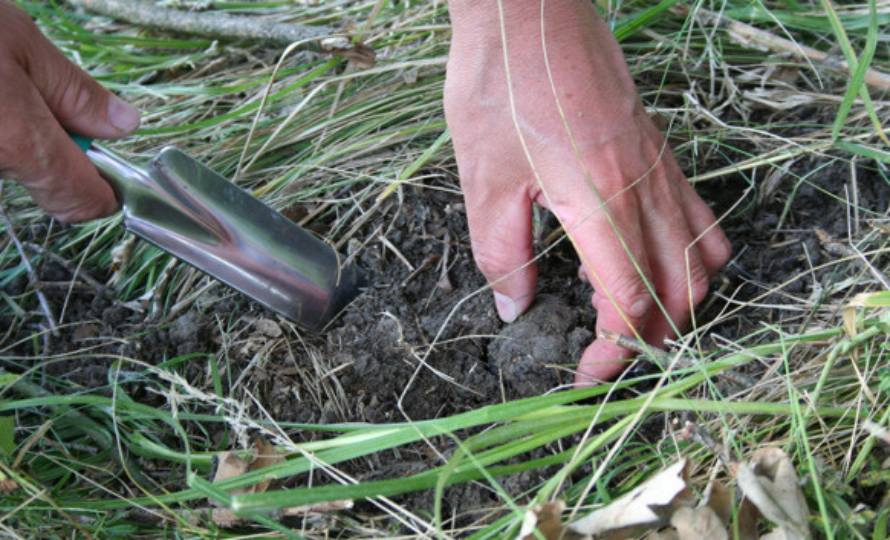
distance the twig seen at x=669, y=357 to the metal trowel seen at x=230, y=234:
28.7 centimetres
